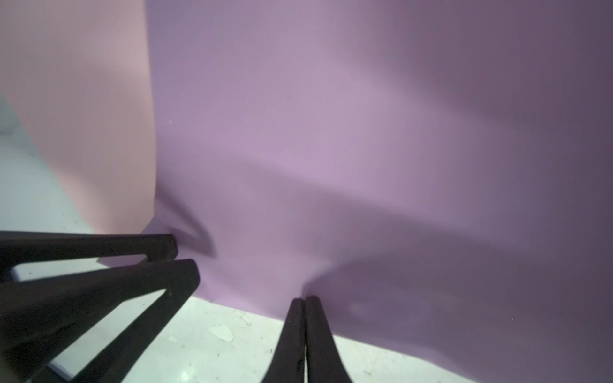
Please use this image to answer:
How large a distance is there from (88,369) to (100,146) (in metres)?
0.112

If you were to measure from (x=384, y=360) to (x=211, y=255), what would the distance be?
106 millimetres

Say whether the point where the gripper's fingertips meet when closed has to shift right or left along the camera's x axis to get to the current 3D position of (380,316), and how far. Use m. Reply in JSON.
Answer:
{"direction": "right", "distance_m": 0.035}

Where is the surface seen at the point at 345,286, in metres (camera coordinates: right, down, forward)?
(0.019, 0.042, 0.096)

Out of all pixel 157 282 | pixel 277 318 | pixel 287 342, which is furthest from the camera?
pixel 277 318

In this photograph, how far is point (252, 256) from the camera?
11.5cm

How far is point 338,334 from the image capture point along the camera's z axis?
10.9 centimetres

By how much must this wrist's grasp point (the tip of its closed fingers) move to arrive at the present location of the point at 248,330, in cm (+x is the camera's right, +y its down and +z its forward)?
(-3.2, 3.2, 3.8)

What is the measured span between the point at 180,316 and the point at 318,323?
12.2 cm

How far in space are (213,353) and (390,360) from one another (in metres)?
0.112

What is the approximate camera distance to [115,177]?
0.445ft

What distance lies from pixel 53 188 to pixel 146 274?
14.4 cm

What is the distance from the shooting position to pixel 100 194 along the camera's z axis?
5.68 inches

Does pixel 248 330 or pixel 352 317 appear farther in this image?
pixel 248 330

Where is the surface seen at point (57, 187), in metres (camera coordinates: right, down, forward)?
(-0.180, 0.001, 0.158)

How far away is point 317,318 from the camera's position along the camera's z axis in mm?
78

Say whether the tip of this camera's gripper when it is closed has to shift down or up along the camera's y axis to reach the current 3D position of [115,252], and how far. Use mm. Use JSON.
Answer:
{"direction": "up", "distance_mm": 19}

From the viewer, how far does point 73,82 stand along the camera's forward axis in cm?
13.1

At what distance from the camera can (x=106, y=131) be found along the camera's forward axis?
0.129 m

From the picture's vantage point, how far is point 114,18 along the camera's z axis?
0.110 meters

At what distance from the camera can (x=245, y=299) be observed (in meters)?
0.127

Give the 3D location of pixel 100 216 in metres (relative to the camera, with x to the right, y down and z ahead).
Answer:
(-0.140, 0.020, 0.149)

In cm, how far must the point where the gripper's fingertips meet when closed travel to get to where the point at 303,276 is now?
1.4

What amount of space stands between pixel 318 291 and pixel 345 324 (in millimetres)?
21

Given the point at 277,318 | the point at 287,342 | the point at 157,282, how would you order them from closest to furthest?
the point at 287,342, the point at 157,282, the point at 277,318

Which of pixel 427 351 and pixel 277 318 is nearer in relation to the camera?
pixel 427 351
